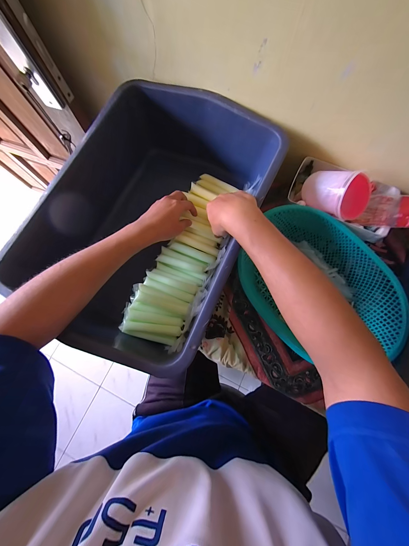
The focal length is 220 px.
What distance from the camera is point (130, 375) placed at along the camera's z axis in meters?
1.113

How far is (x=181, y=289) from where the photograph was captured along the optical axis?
441mm

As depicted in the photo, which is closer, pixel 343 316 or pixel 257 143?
pixel 343 316

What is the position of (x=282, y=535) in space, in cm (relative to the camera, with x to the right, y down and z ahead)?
(7.0, 23.5, 19.5)

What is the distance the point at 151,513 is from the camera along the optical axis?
19.4cm

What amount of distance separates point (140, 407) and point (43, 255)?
15.39 inches

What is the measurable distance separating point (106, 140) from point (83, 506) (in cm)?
55.7

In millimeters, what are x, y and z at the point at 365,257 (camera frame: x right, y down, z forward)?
(305, -30, 412)

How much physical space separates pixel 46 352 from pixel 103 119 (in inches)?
45.39

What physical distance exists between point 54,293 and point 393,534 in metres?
0.393

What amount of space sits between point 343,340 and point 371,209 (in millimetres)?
345

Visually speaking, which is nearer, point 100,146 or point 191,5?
point 191,5

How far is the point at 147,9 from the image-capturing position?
1.169 feet

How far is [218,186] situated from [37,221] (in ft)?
1.249

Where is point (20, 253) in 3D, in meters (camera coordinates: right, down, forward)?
(-0.327, -0.034, 0.385)

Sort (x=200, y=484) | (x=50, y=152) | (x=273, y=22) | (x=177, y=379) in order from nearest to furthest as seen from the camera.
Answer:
1. (x=200, y=484)
2. (x=273, y=22)
3. (x=177, y=379)
4. (x=50, y=152)

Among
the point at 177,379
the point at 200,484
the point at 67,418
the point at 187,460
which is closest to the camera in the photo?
the point at 200,484

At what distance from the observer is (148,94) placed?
45.8cm

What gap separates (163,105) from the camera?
47.5 centimetres

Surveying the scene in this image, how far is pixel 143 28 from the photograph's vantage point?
0.387 metres

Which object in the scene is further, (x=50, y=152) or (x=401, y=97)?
(x=50, y=152)

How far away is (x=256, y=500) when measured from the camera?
0.226 meters

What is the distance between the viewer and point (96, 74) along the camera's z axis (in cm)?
53.1
